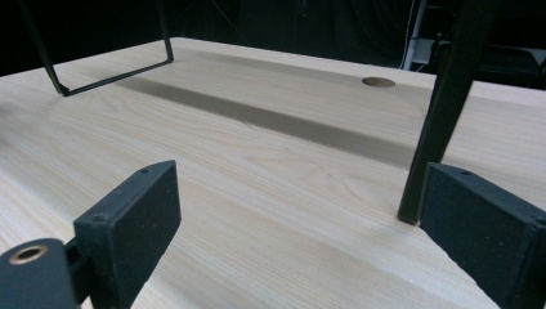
From this vantage point, how far off is the surface at (50, 187)?
14.9 cm
How far from the surface at (50, 187) is the surface at (374, 251)?
16.6 cm
Okay, the surface at (374, 251) versus the surface at (486, 92): which one's closer to the camera?
the surface at (374, 251)
distance from camera to the surface at (165, 286)?
10.1 cm
Say which is more distant from the camera: the surface at (27, 162) or the surface at (187, 277).
the surface at (27, 162)
how far away is the surface at (84, 209) from the camera in this shot
13.5 cm
